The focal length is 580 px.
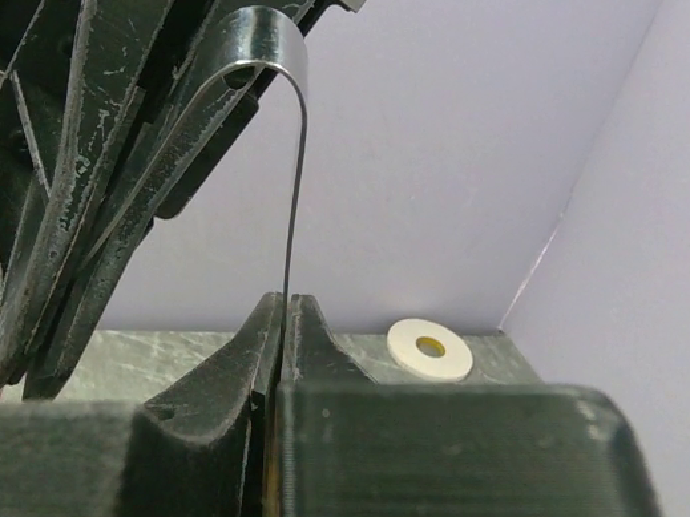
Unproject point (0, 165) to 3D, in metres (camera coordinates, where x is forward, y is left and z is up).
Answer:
(0.144, 0.090, 0.024)

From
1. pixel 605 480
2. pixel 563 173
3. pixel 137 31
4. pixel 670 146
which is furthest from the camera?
pixel 563 173

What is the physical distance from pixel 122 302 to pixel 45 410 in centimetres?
71.7

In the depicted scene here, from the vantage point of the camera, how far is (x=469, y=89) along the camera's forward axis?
683 millimetres

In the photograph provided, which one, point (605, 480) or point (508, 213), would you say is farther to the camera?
point (508, 213)

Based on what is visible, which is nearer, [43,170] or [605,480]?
[605,480]

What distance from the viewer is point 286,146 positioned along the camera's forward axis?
65.2 centimetres

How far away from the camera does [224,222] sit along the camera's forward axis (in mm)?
682

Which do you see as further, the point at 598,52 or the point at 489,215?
the point at 489,215

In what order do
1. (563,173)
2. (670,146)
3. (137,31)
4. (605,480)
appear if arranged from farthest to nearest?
(563,173), (670,146), (137,31), (605,480)

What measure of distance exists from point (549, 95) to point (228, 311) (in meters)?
0.492

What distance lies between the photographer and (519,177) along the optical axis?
78.0 centimetres

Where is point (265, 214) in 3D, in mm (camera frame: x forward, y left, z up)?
(693, 97, 53)

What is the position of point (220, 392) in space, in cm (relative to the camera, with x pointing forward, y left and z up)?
(8.3, 1.8, -1.9)

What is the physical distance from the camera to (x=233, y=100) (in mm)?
130

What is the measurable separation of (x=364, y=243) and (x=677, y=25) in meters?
0.448

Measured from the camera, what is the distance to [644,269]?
2.313 ft

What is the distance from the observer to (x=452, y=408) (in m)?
0.035

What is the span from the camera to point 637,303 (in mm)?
710

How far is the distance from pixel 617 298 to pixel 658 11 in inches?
13.83

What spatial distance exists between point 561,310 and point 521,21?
39.4cm

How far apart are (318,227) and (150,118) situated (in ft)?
1.992

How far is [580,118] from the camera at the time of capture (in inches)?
29.69
